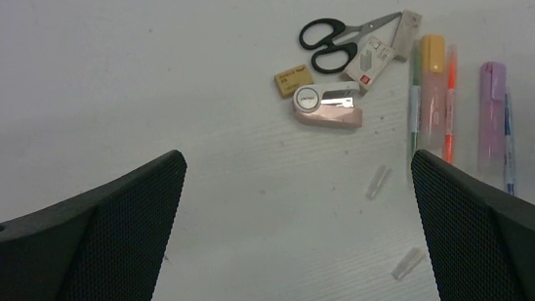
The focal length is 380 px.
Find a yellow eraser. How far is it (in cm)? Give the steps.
Pixel: (290, 81)
Edges: (277, 88), (309, 72)
Apparent span = √((309 - 277)² + (88 - 72)²) = 36 px
Physical span ≈ 3.5 cm
Depth = focal length × physical span / apparent span = 380 × 3.5 / 36 = 36.9 cm
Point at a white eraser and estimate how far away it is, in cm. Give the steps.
Pixel: (378, 63)
Edges: (358, 55), (381, 73)
Apparent span = √((381 - 358)² + (73 - 55)²) = 29 px
Physical span ≈ 2.9 cm
Depth = focal length × physical span / apparent span = 380 × 2.9 / 29 = 38.0 cm
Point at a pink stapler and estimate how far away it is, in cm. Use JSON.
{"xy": [328, 107], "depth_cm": 34.8}
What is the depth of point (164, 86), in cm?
35.6
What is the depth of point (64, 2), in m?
0.364
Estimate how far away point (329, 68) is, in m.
0.380
